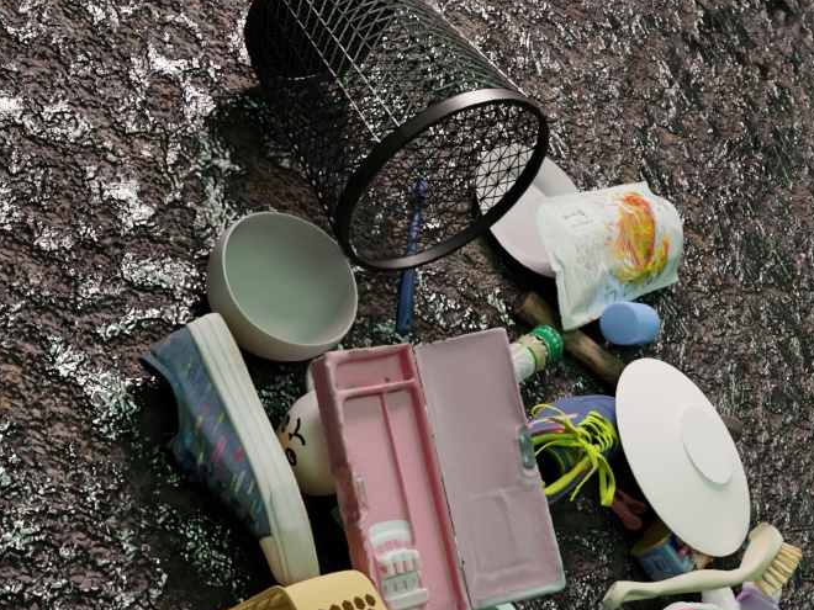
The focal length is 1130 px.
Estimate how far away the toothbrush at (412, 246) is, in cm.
115.1
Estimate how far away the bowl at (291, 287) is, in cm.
99.1
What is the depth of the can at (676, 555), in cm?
119.5
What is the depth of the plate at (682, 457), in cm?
121.4
